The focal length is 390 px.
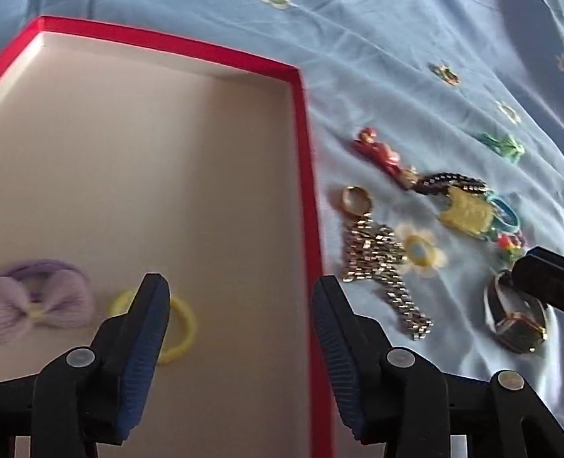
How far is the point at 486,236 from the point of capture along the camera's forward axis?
0.278 m

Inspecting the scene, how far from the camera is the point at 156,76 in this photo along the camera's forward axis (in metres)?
0.257

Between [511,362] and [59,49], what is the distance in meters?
0.397

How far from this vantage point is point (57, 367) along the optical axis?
0.231ft

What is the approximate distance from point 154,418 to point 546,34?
0.796 metres

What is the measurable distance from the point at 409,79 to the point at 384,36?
93 mm

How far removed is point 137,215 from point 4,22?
257mm

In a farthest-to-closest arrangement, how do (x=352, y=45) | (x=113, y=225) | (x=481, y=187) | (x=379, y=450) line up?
1. (x=352, y=45)
2. (x=481, y=187)
3. (x=113, y=225)
4. (x=379, y=450)

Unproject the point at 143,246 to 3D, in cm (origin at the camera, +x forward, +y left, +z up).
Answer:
(18.6, 6.9, -1.0)

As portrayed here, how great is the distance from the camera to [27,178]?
179 millimetres

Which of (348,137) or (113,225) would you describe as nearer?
(113,225)

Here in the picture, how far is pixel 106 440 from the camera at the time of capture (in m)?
0.065

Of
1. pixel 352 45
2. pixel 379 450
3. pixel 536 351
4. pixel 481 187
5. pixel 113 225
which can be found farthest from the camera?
pixel 352 45

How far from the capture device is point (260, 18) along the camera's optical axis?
33.5 centimetres

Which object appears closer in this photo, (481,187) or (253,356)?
(253,356)

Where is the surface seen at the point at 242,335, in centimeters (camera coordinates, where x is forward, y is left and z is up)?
(17.8, 1.8, -5.1)

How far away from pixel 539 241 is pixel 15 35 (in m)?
0.506

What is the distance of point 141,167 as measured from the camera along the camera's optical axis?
212 millimetres

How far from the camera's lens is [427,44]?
452 mm

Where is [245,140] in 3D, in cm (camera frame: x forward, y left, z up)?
(25.1, 2.4, 5.9)

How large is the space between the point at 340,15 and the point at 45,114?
344mm

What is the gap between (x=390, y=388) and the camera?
0.075 metres
